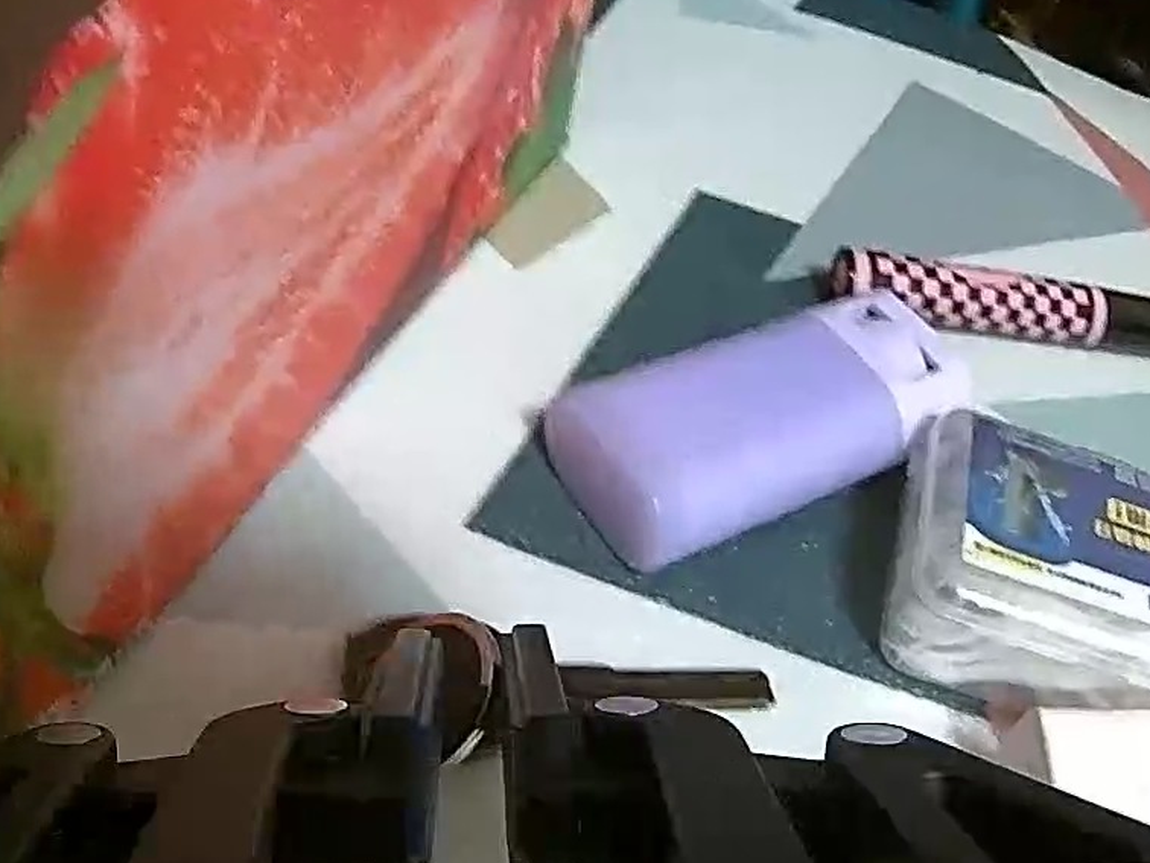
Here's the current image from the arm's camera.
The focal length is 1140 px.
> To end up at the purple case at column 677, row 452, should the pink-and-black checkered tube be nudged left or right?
left
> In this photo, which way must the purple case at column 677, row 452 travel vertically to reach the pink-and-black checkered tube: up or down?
up
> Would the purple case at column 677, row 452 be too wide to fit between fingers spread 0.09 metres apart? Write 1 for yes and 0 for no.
0
